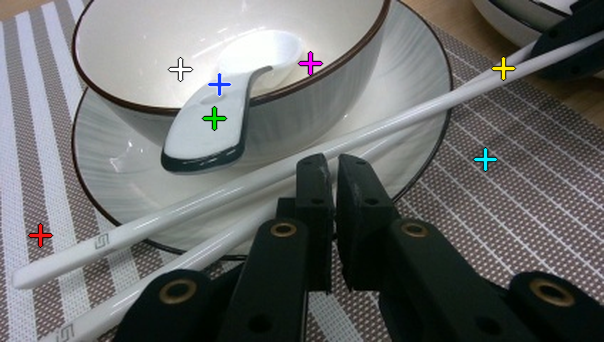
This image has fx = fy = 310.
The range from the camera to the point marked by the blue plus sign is 80 mm.
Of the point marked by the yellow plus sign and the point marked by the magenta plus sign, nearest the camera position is the point marked by the yellow plus sign.
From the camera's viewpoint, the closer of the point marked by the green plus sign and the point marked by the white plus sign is the point marked by the green plus sign.
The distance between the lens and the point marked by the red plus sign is 155 mm.
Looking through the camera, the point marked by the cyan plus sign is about 147 mm away.
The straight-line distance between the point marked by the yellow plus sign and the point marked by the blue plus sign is 125 mm.
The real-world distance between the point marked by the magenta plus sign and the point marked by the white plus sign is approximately 65 mm.
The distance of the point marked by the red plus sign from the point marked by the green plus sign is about 149 mm.
